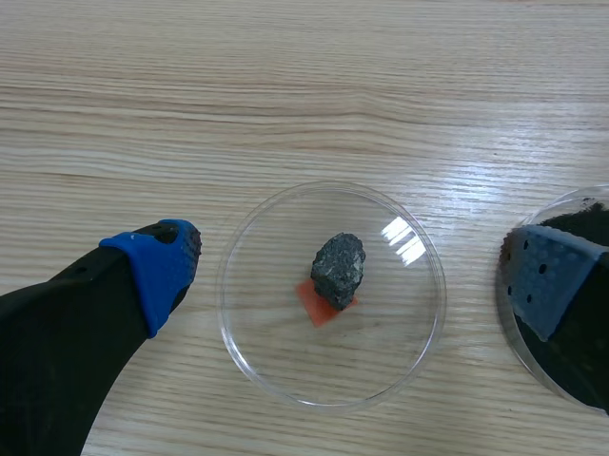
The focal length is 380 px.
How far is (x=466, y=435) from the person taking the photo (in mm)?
147

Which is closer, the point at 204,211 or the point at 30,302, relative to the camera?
the point at 30,302

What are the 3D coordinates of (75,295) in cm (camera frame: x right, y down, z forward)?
(-4.5, 1.2, 7.2)

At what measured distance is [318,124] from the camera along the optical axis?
0.595 ft

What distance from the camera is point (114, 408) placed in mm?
157

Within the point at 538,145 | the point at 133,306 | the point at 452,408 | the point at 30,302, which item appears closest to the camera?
the point at 30,302

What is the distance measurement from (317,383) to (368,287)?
0.046 meters

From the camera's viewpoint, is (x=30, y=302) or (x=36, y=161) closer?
(x=30, y=302)

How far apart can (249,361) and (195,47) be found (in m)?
0.160

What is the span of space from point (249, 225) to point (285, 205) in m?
0.019

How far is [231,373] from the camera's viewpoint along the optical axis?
15.7 cm

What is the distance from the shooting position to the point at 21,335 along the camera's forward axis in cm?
6.0

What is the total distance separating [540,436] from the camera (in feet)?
0.478

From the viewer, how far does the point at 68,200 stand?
18.0cm

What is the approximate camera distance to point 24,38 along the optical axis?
0.202 metres

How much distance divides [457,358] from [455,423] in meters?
0.025

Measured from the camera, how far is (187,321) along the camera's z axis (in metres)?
0.164

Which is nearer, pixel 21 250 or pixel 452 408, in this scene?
pixel 452 408

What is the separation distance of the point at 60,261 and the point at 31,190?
4.1cm

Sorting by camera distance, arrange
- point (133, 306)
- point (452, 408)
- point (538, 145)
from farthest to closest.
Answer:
point (538, 145)
point (452, 408)
point (133, 306)

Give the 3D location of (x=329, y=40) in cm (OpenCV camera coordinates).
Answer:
(1.1, -10.0, 19.2)

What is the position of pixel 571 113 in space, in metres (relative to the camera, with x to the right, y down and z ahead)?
(0.125, -0.058, 0.176)

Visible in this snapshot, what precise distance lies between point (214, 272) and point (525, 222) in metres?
0.141
